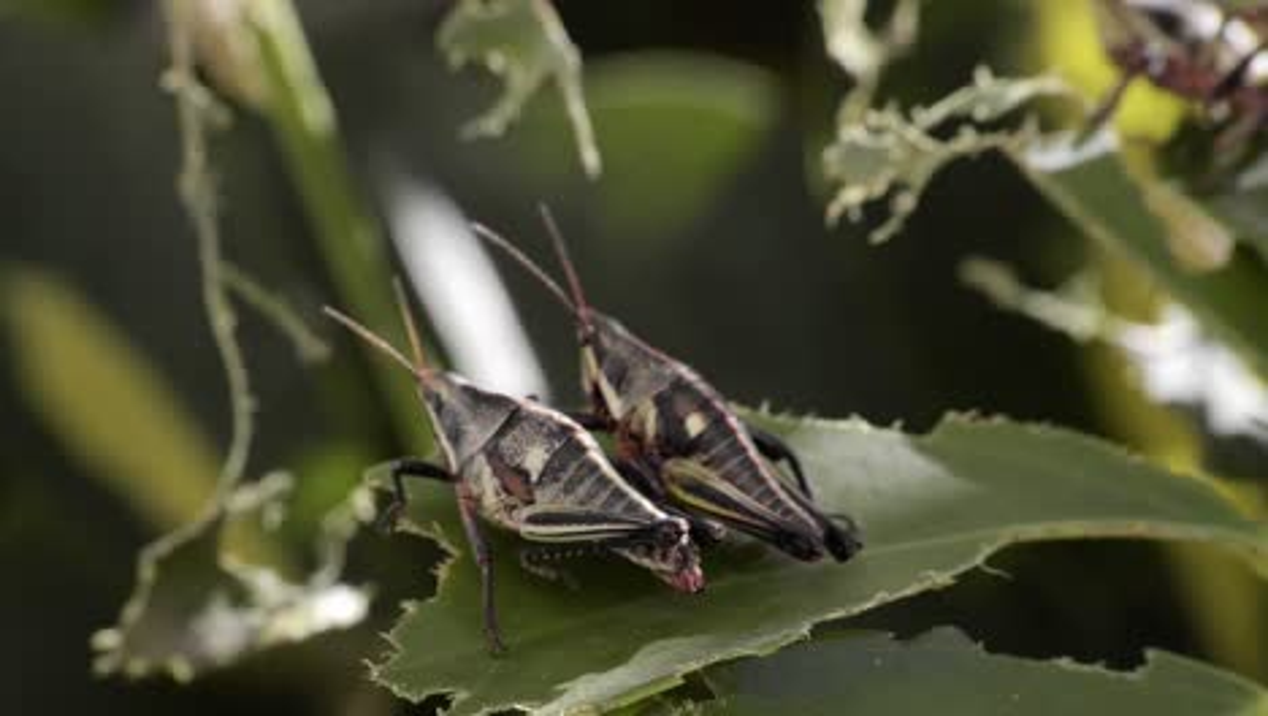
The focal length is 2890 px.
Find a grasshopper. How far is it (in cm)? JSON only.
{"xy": [532, 481], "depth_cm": 17.0}
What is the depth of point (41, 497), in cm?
25.6
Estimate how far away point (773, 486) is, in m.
0.17
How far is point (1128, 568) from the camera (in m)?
0.23
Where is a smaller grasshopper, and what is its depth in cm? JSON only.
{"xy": [686, 432], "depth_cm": 17.4}
